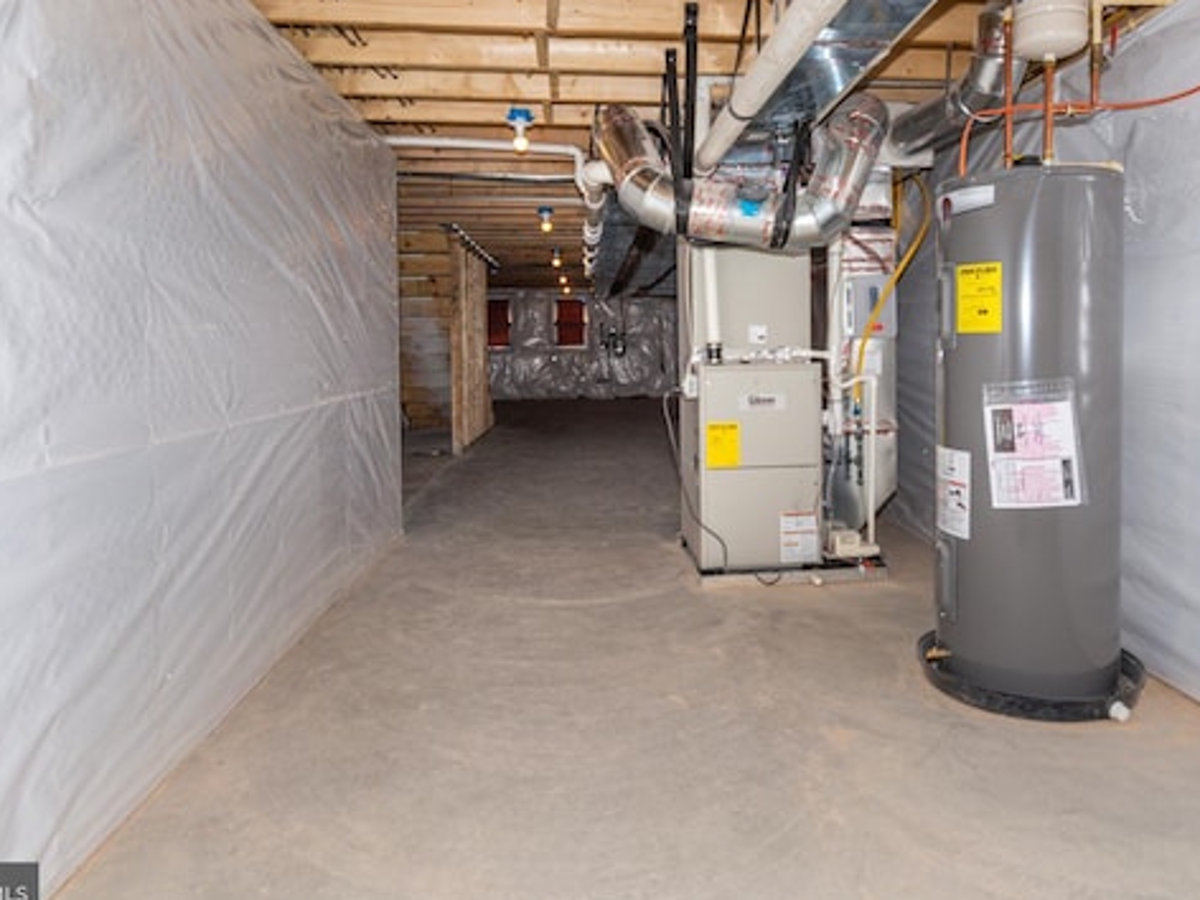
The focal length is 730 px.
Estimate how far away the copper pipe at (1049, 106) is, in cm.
217.7
